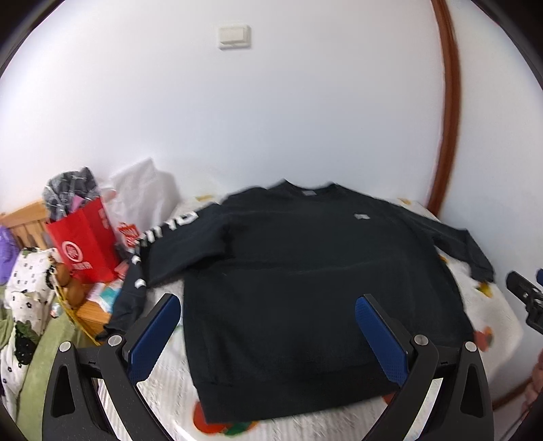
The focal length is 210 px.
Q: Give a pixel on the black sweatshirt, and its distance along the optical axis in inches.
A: (x=305, y=278), 13.4 inches
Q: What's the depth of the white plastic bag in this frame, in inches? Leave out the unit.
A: 20.7
